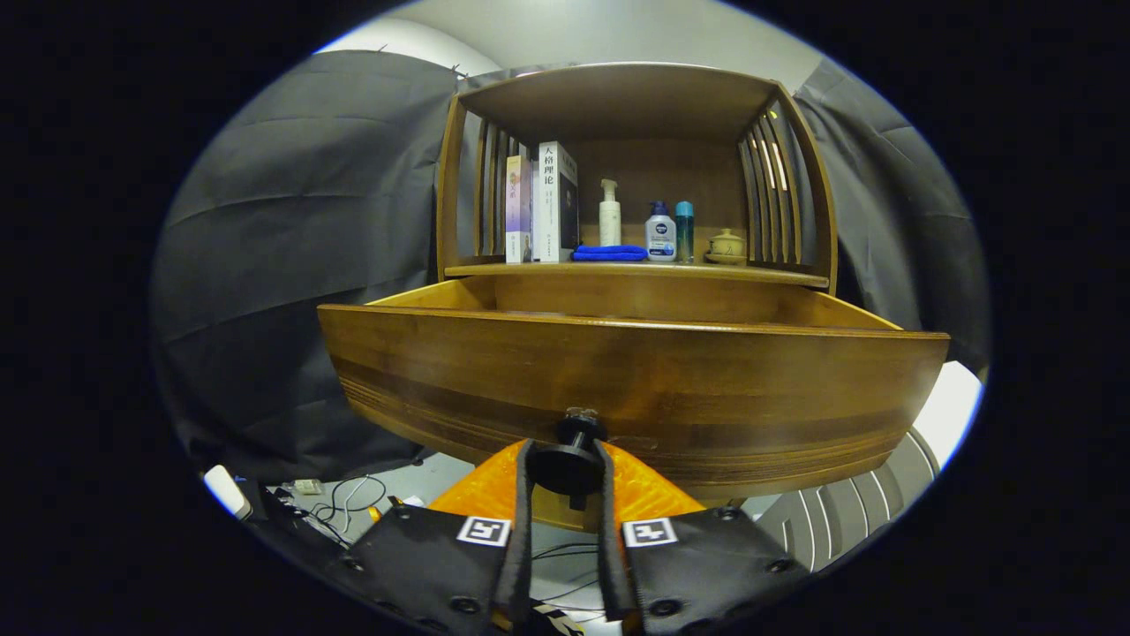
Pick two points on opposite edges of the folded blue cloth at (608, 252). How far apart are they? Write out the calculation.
True span ≈ 13.4 cm
Endpoints: (573, 252), (646, 254)
Span in pixels = √((646 − 573)² + (254 − 252)²) = 73 px
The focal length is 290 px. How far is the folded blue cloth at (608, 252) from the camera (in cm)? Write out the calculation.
Distance from the camera = focal length × true span ÷ span in pixels = 290 × 13.4 ÷ 73 = 53.2 cm
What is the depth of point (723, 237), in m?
0.503
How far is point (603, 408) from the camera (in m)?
0.156
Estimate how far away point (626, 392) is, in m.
0.149
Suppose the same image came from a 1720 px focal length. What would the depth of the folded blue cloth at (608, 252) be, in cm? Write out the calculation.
Distance from the camera = focal length × true span ÷ span in pixels = 1720 × 13.4 ÷ 73 = 315.7 cm
